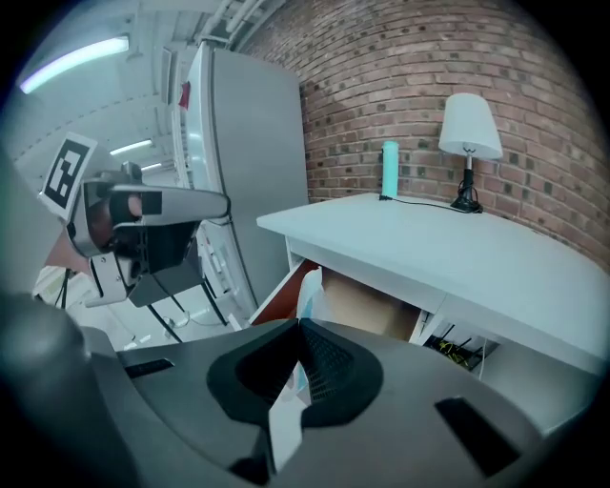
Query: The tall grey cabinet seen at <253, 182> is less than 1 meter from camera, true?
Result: yes
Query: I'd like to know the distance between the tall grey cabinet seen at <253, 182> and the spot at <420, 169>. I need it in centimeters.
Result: 69.4 centimeters
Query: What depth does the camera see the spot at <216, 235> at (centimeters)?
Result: 64.1 centimeters
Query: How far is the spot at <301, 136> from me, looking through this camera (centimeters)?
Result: 67.6 centimeters
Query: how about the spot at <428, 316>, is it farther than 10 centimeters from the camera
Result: yes
